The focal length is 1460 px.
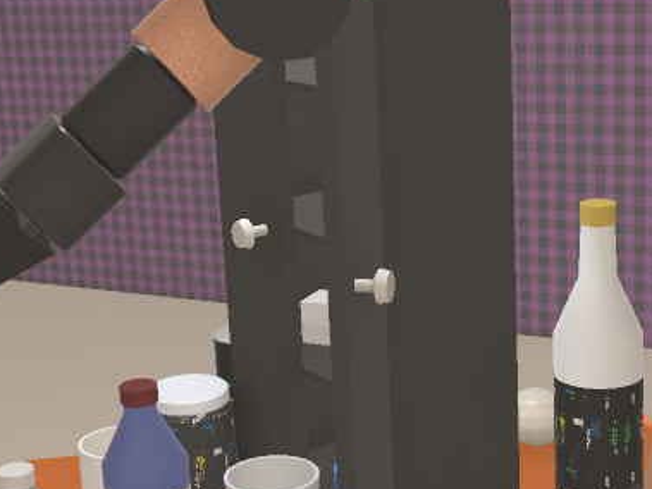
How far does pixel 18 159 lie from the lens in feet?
2.44

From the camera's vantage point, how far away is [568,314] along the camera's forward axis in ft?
4.08

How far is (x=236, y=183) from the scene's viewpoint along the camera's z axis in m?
1.35

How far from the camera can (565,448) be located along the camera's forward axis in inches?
49.73

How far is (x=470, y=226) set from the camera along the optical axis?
4.163 feet
